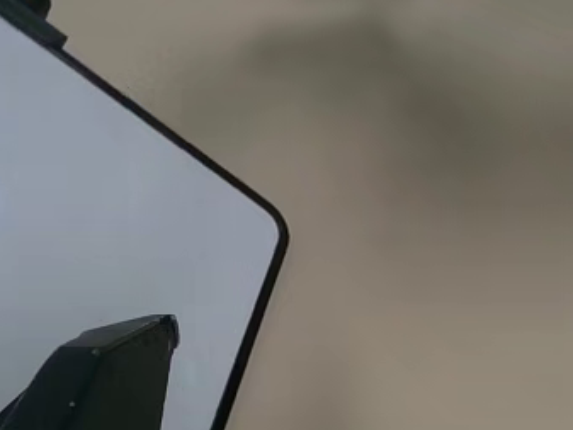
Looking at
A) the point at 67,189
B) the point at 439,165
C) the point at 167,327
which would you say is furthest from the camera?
the point at 439,165

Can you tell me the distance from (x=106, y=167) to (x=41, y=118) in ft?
0.081

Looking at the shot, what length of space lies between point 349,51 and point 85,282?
217 millimetres

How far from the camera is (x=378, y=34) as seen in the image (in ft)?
1.247

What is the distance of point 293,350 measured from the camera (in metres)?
0.231

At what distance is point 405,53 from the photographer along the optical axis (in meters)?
0.365

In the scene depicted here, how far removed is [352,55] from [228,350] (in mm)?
200

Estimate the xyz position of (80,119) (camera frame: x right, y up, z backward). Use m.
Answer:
(-0.068, 0.031, -0.235)

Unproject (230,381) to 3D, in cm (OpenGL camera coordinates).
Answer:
(-1.8, -5.5, -21.7)

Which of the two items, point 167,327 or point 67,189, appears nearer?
point 167,327

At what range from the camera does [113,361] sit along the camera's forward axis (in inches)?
3.04

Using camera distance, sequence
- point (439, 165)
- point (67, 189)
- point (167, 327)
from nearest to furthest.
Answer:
point (167, 327) → point (67, 189) → point (439, 165)

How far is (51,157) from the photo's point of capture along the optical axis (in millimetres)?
220

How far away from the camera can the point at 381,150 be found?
0.307m

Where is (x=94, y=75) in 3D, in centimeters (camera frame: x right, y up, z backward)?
(-6.7, 4.9, -24.8)

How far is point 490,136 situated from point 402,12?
0.397 feet

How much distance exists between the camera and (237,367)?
0.221m

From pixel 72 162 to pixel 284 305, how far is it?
0.087 metres

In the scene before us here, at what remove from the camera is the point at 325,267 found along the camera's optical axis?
0.258m

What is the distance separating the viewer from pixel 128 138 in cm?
24.4

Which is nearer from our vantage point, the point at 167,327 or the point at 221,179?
the point at 167,327

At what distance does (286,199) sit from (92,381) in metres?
0.217
